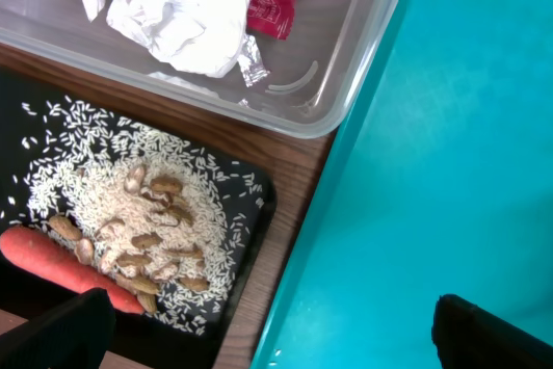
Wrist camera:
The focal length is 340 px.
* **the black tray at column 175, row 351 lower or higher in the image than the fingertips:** lower
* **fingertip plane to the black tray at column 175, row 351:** 130 mm
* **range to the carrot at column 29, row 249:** 278 mm
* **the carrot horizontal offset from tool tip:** 204 mm left
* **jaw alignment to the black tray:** 87 mm left; 186 mm down
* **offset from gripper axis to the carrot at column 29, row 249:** 204 mm left; 96 mm down
